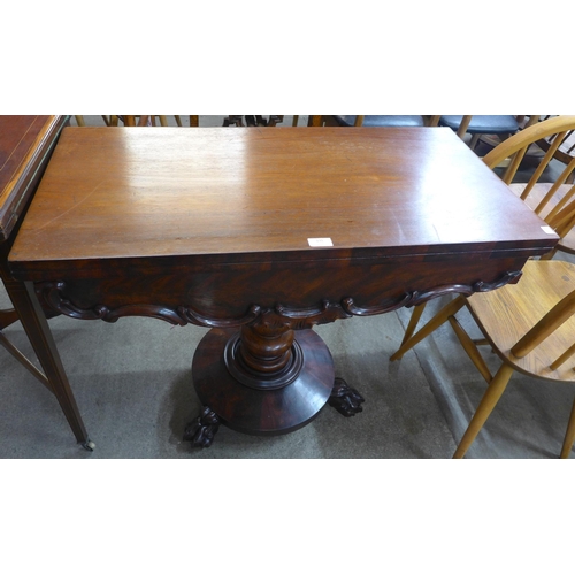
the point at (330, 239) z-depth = 0.996 metres.
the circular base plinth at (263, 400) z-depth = 1.527 metres.
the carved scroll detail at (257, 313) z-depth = 1.080 metres.
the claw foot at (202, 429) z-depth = 1.501 metres.
